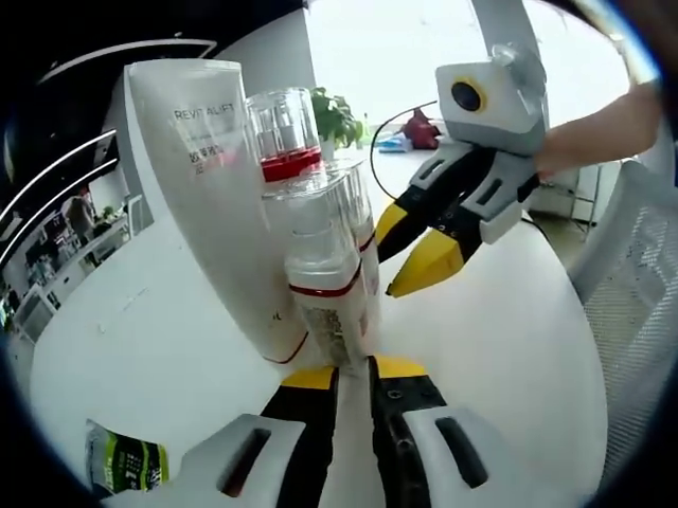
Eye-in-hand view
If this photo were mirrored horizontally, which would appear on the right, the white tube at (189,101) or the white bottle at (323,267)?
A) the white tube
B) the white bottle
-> A) the white tube
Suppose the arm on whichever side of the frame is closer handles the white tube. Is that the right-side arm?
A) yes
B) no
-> B) no
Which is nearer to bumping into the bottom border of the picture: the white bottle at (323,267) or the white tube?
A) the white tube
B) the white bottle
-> B) the white bottle
